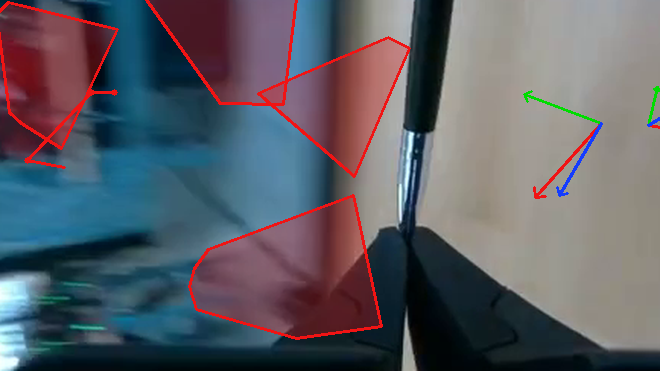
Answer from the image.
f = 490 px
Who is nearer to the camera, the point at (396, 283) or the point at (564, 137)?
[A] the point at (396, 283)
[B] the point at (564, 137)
[A]

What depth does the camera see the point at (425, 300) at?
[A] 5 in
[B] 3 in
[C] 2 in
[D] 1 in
[B]

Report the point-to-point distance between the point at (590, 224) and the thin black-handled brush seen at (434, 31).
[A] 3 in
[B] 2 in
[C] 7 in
[C]

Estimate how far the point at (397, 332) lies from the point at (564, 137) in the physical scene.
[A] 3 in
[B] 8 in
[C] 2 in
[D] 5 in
[B]

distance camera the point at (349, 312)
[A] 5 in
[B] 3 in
[B]

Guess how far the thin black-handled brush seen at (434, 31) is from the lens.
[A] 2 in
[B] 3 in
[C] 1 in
[B]

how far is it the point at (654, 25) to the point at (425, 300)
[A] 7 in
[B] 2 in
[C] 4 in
[A]

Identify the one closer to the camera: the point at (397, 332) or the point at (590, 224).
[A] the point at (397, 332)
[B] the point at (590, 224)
[A]

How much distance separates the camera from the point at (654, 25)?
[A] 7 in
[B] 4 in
[A]

